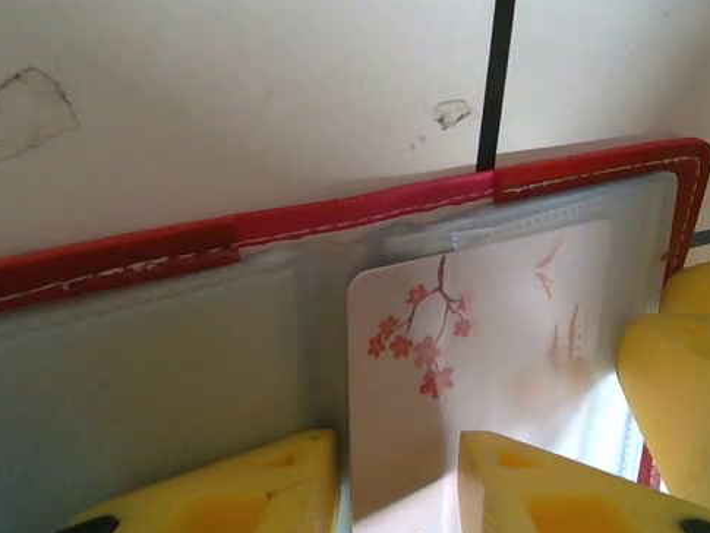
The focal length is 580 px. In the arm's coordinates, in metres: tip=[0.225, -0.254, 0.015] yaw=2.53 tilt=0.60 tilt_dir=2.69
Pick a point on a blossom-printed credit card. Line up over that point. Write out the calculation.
Blossom-printed credit card: at (508, 317)
Where the gripper would land: (396, 457)
Offset right in the picture: about 0.022 m
Offset up in the picture: about 0.019 m
Picture right, in the arm's axes = (cos(yaw), sin(yaw)) = (cos(2.53), sin(2.53)) = (-0.819, 0.574)
Picture up, in the arm's axes = (-sin(yaw), cos(yaw)) = (-0.574, -0.819)
Move = offset right * picture right + offset up * picture up = 0.022 * (-0.819, 0.574) + 0.019 * (-0.574, -0.819) = (-0.029, -0.003) m
Target = tip + move = (0.225, -0.254) + (-0.029, -0.003) = (0.196, -0.257) m
Distance to move = sqrt((-0.029)^2 + (-0.003)^2) = 0.029 m
Lined up to begin with (within 0.02 m)? 0.029 >= 0.02, so no
